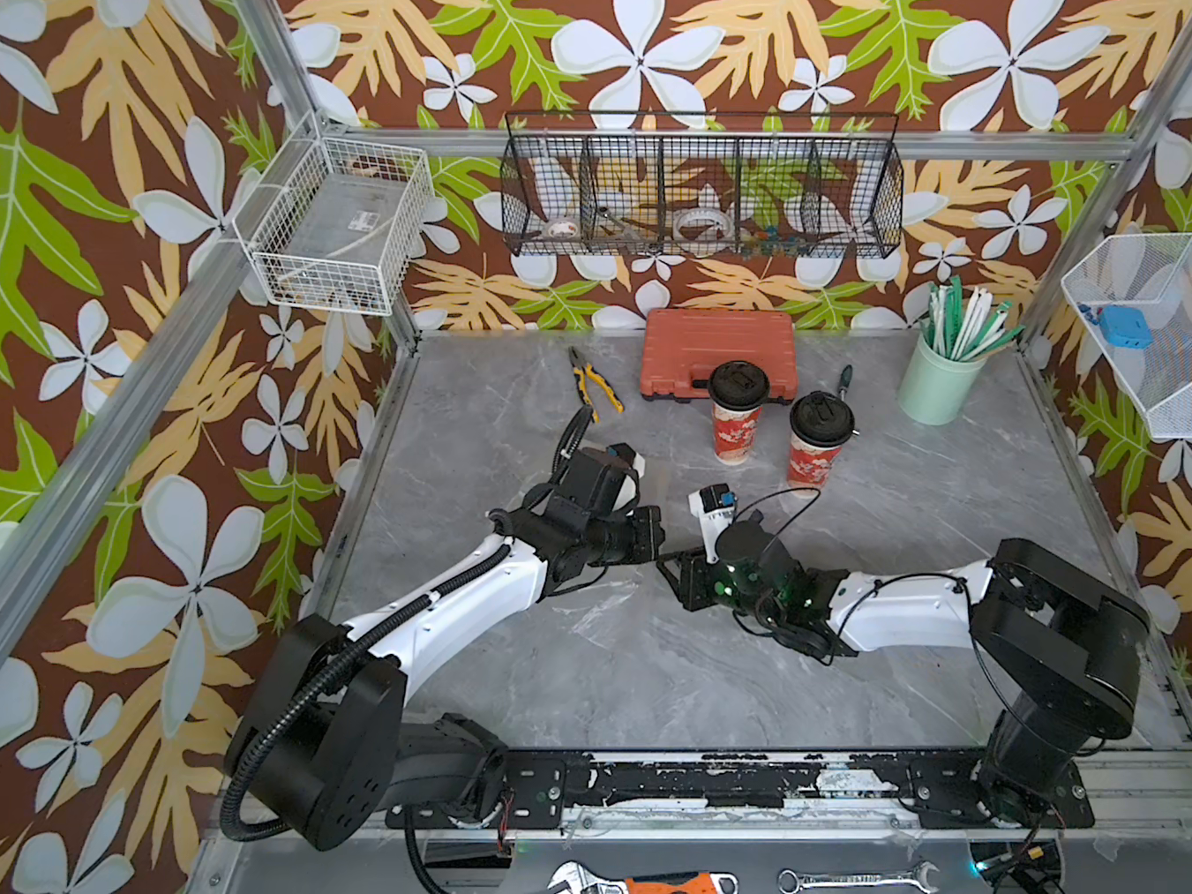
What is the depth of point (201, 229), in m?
0.73
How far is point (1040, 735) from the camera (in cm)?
56.5
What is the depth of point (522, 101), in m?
0.91
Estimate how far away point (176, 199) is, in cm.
69.6
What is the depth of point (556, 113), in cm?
93.1
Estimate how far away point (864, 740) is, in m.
0.80
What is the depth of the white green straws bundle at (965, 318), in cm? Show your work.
Edge pixels: (923, 318), (1007, 318)
Physical size ≈ 12.7 cm
Size in the image = 1007 - 923 = 84 px
Focal length ≈ 650 px
Depth = focal length × physical size / size in the image = 650 × 12.7 / 84 = 98.3 cm
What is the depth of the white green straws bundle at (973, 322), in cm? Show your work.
Edge pixels: (973, 287), (973, 357)
Physical size ≈ 11.1 cm
Size in the image = 357 - 287 = 70 px
Depth = focal length × physical size / size in the image = 650 × 11.1 / 70 = 103.1 cm
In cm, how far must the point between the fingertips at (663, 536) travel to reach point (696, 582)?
11.5
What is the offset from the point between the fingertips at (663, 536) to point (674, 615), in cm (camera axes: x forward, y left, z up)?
2.6, -1.4, -11.5
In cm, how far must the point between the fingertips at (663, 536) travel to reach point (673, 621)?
12.5
